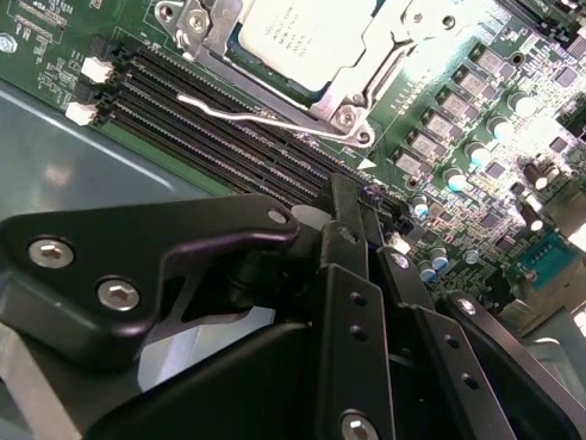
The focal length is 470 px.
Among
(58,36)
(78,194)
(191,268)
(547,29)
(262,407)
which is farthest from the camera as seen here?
(78,194)

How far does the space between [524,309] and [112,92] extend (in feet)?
0.679

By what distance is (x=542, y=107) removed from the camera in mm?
194

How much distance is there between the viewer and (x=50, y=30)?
7.66 inches

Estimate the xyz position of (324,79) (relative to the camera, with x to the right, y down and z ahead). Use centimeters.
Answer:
(1.3, -5.6, 18.8)

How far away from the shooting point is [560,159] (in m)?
0.205

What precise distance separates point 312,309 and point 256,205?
0.102 ft

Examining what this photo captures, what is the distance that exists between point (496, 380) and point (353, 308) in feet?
0.128

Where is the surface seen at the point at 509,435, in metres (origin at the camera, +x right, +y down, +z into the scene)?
(0.035, 0.034, 0.073)

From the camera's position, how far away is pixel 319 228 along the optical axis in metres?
0.126

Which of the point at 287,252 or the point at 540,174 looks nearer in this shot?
the point at 287,252

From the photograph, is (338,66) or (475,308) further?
(338,66)

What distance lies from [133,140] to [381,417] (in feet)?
0.597

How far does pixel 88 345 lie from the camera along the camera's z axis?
66 mm

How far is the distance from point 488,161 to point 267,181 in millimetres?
100

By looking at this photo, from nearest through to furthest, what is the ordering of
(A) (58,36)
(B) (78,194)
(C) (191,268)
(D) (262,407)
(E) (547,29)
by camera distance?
(D) (262,407)
(C) (191,268)
(E) (547,29)
(A) (58,36)
(B) (78,194)

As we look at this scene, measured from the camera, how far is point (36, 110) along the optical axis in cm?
20.6

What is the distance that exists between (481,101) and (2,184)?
220 mm

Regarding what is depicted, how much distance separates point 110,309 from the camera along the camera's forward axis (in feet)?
0.222

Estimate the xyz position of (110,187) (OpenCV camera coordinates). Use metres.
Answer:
(-0.083, -0.015, 0.218)

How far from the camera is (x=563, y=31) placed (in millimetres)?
166

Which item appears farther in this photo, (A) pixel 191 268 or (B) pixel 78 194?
(B) pixel 78 194

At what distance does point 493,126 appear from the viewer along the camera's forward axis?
0.193 metres
